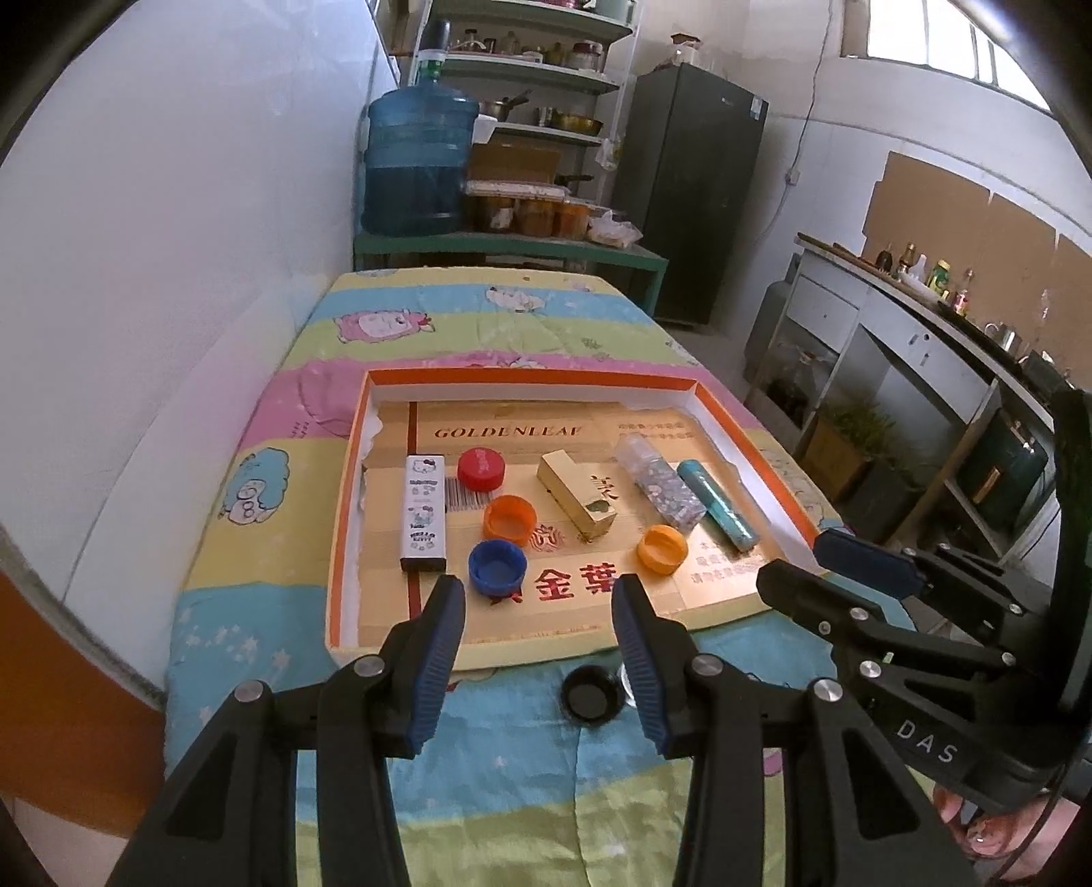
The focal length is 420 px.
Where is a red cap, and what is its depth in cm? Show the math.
Position in the image: (479, 466)
Endpoints: (457, 466), (504, 472)
Apparent span = sqrt((504 - 457)^2 + (472 - 466)^2) = 47 px
Real span: about 2.9 cm
Depth = focal length * real span / apparent span = 420 * 2.9 / 47 = 25.9 cm
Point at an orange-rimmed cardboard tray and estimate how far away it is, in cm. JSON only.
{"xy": [525, 414], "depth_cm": 33.9}
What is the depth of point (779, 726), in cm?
6.2
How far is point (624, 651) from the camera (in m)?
0.104
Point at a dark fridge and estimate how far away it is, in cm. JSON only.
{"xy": [691, 146], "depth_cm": 144.7}
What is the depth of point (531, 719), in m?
0.168
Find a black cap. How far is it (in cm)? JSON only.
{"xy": [589, 688], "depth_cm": 17.5}
